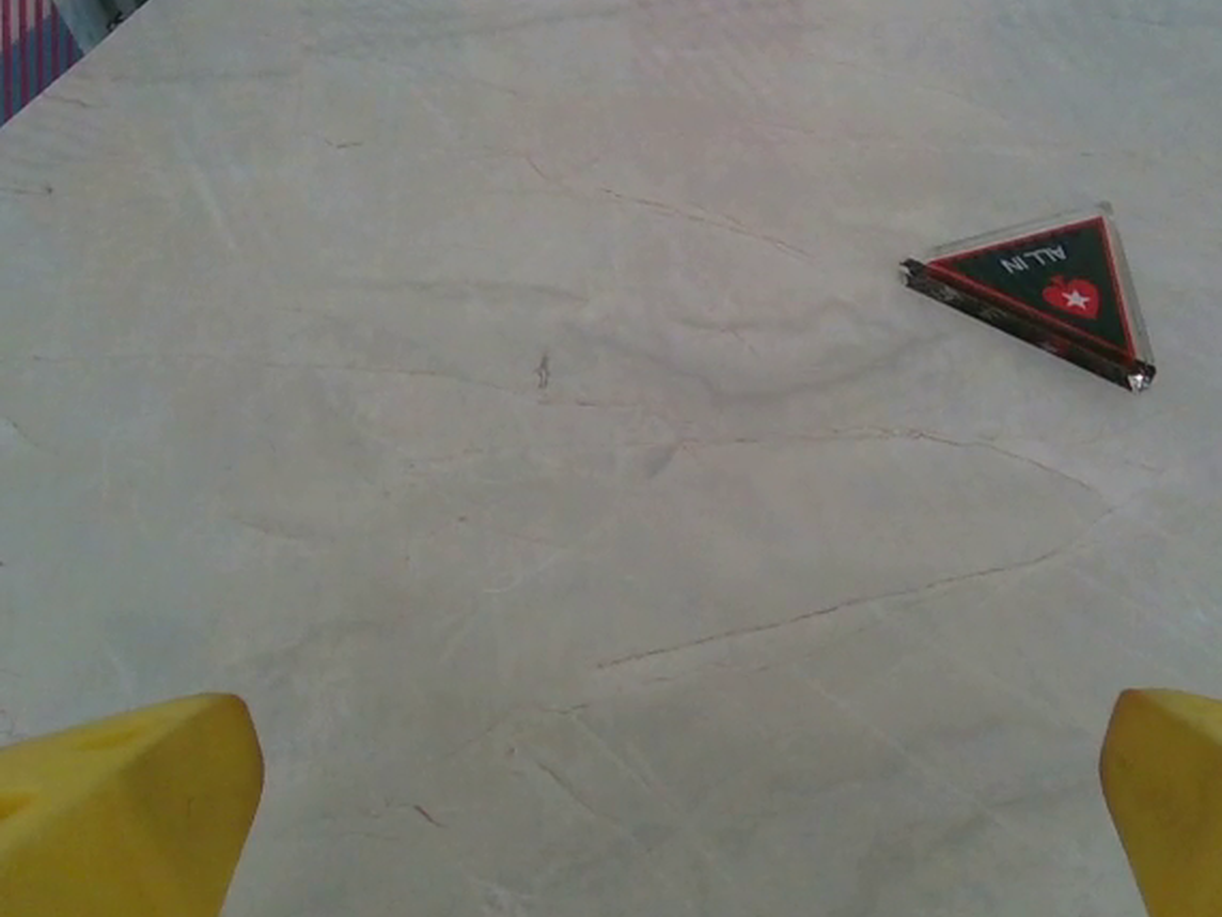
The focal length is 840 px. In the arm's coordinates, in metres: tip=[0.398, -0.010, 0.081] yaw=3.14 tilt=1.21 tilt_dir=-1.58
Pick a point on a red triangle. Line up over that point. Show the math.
Red triangle: at (1041, 293)
Where the gripper would land: (675, 893)
Offset right in the picture ≈ 0.099 m
Offset up in the picture ≈ 0.139 m
Picture right, in the arm's axes = (cos(yaw), sin(yaw)) = (cos(3.14), sin(3.14)) = (-1.000, 0.002)
Picture up, in the arm's axes = (-sin(yaw), cos(yaw)) = (-0.002, -1.000)
Move = offset right × picture right + offset up × picture up = 0.099 × (-1.000, 0.002) + 0.139 × (-0.002, -1.000) = (-0.099, -0.139) m
Goal = tip + move = (0.398, -0.010) + (-0.099, -0.139) = (0.299, -0.149) m
Distance to move = √((-0.099)² + (-0.139)²) = 0.171 m
Lined up before moving (within 0.02 m)? 0.171 ≥ 0.02, so no
